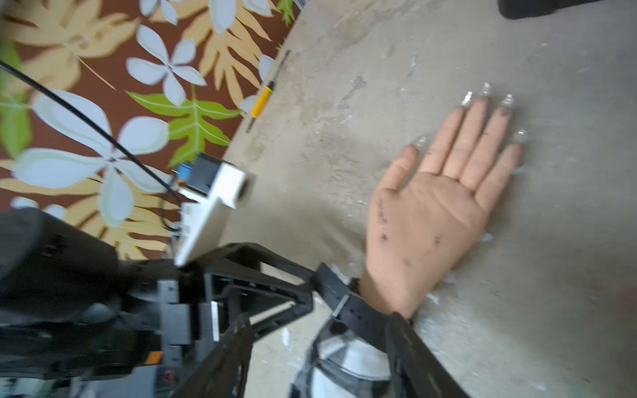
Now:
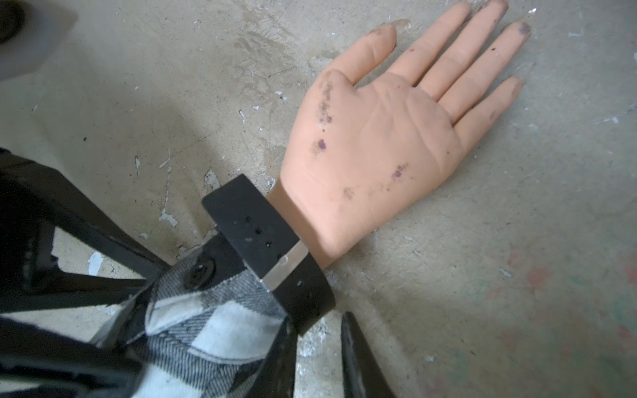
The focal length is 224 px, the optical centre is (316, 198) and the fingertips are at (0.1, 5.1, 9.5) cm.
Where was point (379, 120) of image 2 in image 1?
[417, 210]
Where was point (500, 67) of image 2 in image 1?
[497, 143]
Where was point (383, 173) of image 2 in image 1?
[427, 244]
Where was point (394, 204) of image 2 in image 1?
[442, 261]
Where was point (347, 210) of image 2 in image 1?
[410, 273]
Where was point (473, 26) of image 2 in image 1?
[468, 122]
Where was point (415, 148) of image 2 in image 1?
[446, 221]
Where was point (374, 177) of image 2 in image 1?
[421, 248]
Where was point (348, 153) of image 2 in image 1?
[401, 238]
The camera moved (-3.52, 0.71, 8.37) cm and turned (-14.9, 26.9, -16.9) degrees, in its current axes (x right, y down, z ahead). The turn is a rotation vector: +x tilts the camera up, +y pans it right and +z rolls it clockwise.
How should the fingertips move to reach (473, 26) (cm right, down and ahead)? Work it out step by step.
Same point in image 1: (468, 122)
Lens distortion: small
Corrected for the turn = (468, 122) rotated by (14.9, -26.9, 16.9) degrees = (373, 103)
Shift in x = 373 − 473 = -100 px
Pixels from centre = 373 − 316 = 57 px
Depth = (focal length × move right − pixels from centre × move ahead) ÷ shift = (224 × (-3.52) − 57 × 8.37) ÷ (-100) = (-788.48 − 477.09) ÷ (-100) = -1265.57 ÷ (-100) = 12.7 cm
Right of the camera ≈ 8.9 cm
Down from the camera ≈ -9.2 cm
Offset = (right, down, depth) − fingertips = (8.9, -9.2, 12.7) − (0.1, 5.1, 9.5) = (8.8, -14.3, 3.2) cm
Would the fingertips close on that exact spot? no
